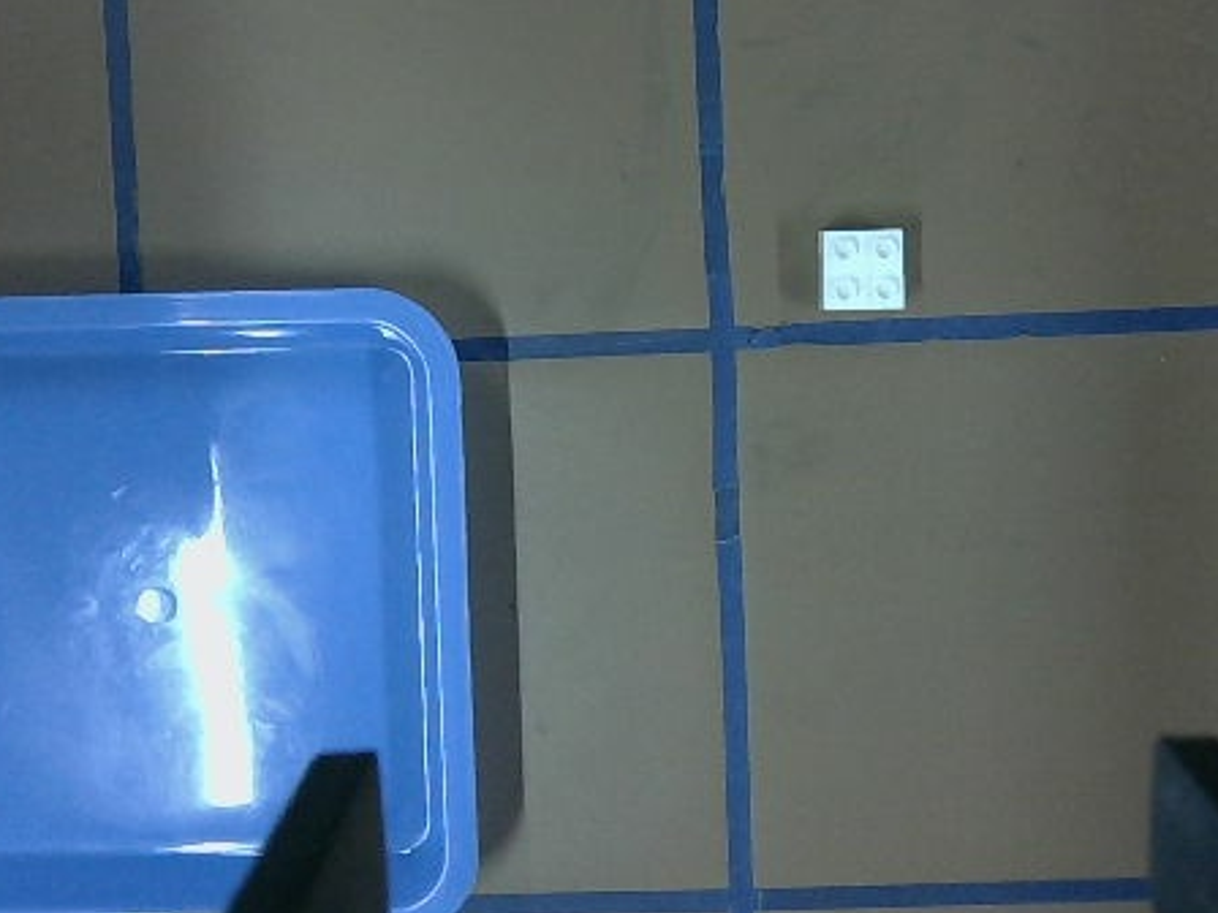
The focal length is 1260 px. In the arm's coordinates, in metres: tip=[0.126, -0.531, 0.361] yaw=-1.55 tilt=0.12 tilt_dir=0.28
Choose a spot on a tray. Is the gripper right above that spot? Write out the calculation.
Tray: at (118, 591)
Spot straight below the gripper: (727, 460)
Error right in the image ≈ -0.258 m
Error up in the image ≈ -0.050 m
Image right, in the arm's axes = (cos(yaw), sin(yaw)) = (cos(-1.55), sin(-1.55)) = (0.021, -1.000)
Image up, in the arm's axes = (-sin(yaw), cos(yaw)) = (1.000, 0.021)
Move = error right · image right + error up · image up = -0.258 · (0.021, -1.000) + (-0.050) · (1.000, 0.021) = (-0.055, 0.257) m
Target = tip + move = (0.126, -0.531) + (-0.055, 0.257) = (0.071, -0.274) m
Distance to move = √((-0.055)² + 0.257²) = 0.263 m
Lined up (within 0.02 m)? 0.263 ≥ 0.02, so no
